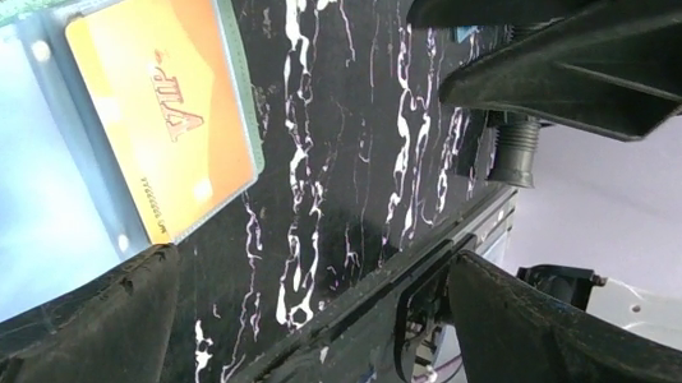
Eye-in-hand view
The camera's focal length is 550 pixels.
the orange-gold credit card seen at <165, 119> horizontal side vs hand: left
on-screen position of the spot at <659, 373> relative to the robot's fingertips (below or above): below
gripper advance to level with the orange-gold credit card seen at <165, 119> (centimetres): 6.0
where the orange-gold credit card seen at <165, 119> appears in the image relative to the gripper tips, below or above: above
